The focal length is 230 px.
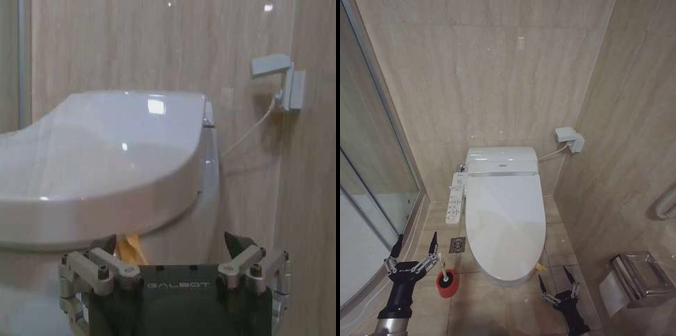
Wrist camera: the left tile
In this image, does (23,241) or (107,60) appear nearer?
(23,241)

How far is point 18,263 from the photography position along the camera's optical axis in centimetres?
24.0

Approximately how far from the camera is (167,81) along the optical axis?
0.82 meters

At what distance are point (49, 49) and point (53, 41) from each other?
2.6 centimetres

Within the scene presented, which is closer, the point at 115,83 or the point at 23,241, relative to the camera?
the point at 23,241

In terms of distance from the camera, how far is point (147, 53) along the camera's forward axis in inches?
32.49

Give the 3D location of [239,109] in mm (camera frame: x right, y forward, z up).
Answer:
(250, 791, 153)

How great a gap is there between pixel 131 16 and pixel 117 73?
0.16 metres

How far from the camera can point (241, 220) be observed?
82.5 cm

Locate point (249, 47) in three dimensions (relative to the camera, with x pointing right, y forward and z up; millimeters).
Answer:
(276, 770, 305)

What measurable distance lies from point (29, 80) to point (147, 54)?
48.8cm

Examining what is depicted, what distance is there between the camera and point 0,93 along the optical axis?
869 mm

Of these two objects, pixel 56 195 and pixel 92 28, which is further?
pixel 92 28

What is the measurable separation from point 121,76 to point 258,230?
0.66 metres

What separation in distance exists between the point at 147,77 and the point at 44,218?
2.201ft

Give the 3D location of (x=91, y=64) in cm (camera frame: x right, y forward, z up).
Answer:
(-28.7, 85.8, 29.4)

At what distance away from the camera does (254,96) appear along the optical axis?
0.78 metres

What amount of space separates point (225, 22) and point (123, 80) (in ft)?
1.26

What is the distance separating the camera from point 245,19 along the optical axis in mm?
765

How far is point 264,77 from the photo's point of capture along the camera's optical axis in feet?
2.51

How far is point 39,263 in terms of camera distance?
23.7 cm
